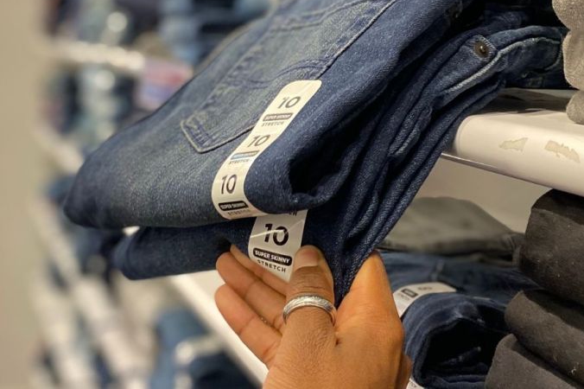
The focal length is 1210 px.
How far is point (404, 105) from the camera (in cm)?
55.7
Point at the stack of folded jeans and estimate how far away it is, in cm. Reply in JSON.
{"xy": [347, 118], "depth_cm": 54.3}
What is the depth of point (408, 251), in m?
0.71
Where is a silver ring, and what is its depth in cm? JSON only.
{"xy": [308, 304], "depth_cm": 53.8}
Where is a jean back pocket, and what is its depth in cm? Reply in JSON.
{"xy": [286, 58], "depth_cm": 62.9}
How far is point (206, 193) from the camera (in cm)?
54.3
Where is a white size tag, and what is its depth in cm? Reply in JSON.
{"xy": [256, 146], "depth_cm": 54.3}
